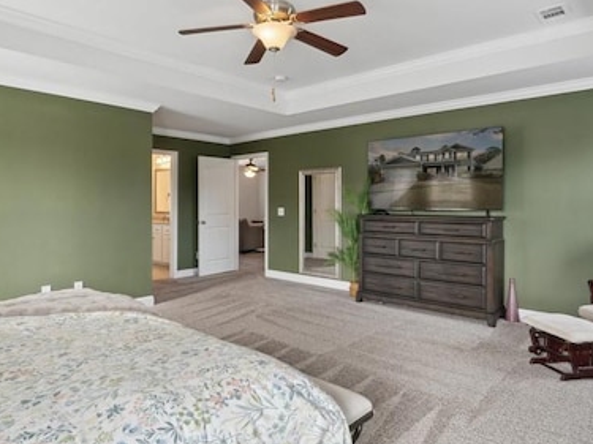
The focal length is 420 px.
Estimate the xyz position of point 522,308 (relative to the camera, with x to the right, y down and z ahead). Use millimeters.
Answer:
(2416, 929, 4747)

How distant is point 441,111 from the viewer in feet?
17.1

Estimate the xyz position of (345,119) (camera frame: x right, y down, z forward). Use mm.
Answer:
(670, -1455, 5991)

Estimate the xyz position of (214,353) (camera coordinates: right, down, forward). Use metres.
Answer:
(-0.31, 0.49, 1.58)

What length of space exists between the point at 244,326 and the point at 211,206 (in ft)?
10.9

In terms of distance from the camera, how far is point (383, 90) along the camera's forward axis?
185 inches

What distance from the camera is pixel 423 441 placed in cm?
238

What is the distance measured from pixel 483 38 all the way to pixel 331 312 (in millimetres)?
3136

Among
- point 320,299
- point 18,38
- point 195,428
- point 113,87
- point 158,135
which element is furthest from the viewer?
point 158,135

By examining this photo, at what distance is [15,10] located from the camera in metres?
2.97

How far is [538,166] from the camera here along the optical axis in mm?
4627

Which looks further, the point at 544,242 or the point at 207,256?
the point at 207,256

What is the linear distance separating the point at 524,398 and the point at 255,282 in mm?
4351

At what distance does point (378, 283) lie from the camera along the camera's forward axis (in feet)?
17.4

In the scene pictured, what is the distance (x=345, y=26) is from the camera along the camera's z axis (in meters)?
3.41

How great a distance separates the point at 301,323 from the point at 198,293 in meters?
1.90

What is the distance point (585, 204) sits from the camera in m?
4.36

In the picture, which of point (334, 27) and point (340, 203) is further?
point (340, 203)

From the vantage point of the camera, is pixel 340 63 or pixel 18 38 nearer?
pixel 18 38

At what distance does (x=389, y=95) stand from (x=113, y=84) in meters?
2.90

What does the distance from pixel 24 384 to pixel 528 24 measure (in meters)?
4.04

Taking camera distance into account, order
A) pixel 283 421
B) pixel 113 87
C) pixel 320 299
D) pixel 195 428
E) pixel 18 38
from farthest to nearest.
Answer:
pixel 320 299
pixel 113 87
pixel 18 38
pixel 283 421
pixel 195 428

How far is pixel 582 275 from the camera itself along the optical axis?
4.42m
